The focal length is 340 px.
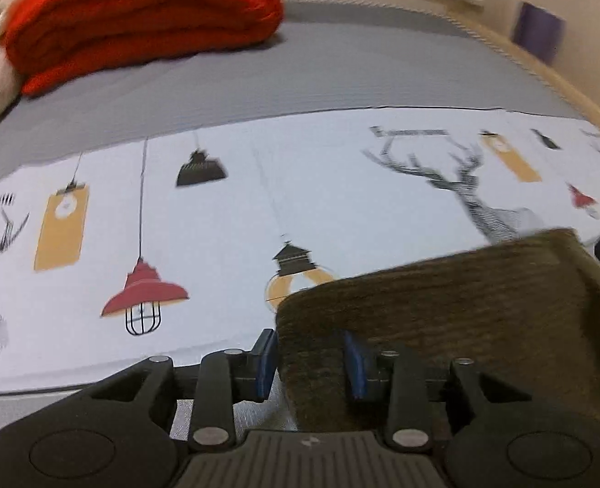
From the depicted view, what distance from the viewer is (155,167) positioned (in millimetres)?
362

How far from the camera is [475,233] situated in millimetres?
328

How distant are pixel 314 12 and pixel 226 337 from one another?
102.9 centimetres

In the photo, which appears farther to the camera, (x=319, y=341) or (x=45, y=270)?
(x=45, y=270)

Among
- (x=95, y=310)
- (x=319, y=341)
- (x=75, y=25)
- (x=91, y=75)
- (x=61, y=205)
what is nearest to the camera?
(x=319, y=341)

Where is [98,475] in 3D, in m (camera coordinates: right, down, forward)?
(-0.036, 0.040, 0.041)

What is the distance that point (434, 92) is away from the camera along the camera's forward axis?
21.67 inches

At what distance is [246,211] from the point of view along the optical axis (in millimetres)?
325

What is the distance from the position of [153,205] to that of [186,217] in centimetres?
4.2

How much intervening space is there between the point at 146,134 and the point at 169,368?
40.4 centimetres

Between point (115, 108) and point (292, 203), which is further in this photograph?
point (115, 108)

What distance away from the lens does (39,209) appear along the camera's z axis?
1.021 ft

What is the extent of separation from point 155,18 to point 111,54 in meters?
0.118

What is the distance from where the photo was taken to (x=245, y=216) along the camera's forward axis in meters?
0.322

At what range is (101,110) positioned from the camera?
0.452 meters

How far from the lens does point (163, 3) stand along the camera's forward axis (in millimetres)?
470

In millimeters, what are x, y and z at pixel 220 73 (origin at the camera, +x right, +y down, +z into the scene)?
(-143, -301, 535)

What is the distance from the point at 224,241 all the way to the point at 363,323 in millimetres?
169

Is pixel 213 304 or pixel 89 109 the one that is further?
pixel 89 109

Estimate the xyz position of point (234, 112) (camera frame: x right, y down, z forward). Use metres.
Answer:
(-0.094, -0.185, 0.445)

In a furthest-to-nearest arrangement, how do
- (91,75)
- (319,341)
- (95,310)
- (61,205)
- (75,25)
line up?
(91,75) → (75,25) → (61,205) → (95,310) → (319,341)

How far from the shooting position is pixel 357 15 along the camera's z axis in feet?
3.001

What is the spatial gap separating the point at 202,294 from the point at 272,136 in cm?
23.2
